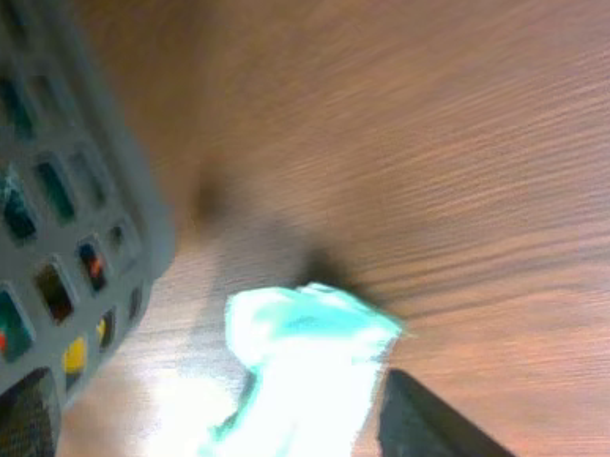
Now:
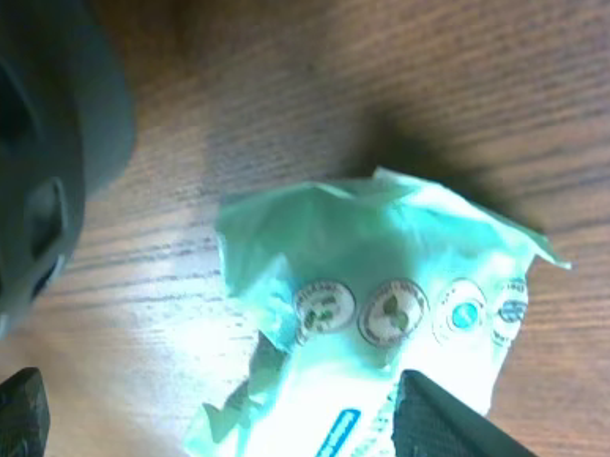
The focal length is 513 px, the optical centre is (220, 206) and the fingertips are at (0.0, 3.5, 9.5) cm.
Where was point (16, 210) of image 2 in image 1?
[126, 291]
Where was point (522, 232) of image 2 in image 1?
[388, 319]
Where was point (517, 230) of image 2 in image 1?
[385, 319]
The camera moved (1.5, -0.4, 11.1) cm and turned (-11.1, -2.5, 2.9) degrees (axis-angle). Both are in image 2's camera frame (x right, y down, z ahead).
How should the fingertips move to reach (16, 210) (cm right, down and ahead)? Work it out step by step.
In image 1: (126, 291)
Lens distortion: small
Without the rotation = (126, 291) rotated by (11.1, 2.5, -2.9) degrees = (152, 195)
Parallax in x = 152 - 16 = 136 px
Pixels from centre = 152 - 220 = -68 px
Depth = (focal length · move right - pixels from centre · move ahead) / parallax = (513 · 1.5 - (-68) · 11.1) / 136 = (769.5 - (-754.8)) / 136 = 1524.3 / 136 = 11.2 cm
Right of the camera = (x - centre x) · depth / focal length = (16 - 220) · 11.2 / 513 = -4.5 cm
Down from the camera = (y - centre y) · depth / focal length = (210 - 206) · 11.2 / 513 = 0.1 cm
Offset = (right, down, depth) - fingertips = (-4.5, 0.1, 11.2) - (0.0, 3.5, 9.5) = (-4.5, -3.4, 1.7) cm
Between the fingers? no
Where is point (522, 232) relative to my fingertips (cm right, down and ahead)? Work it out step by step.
In image 1: (388, 319)
Lens distortion: small
Without the rotation = (388, 319) rotated by (11.1, 2.5, -2.9) degrees = (412, 210)
Parallax in x = 412 - 522 = -110 px
Pixels from centre = 412 - 220 = 192 px
Depth = (focal length · move right - pixels from centre · move ahead) / parallax = (513 · 1.5 - 192 · 11.1) / (-110) = (769.5 - 2131.2) / (-110) = -1361.7 / (-110) = 12.4 cm
Right of the camera = (x - centre x) · depth / focal length = (522 - 220) · 12.4 / 513 = 7.3 cm
Down from the camera = (y - centre y) · depth / focal length = (232 - 206) · 12.4 / 513 = 0.6 cm
Offset = (right, down, depth) - fingertips = (7.3, 0.6, 12.4) - (0.0, 3.5, 9.5) = (7.3, -2.9, 2.9) cm
Between the fingers? no
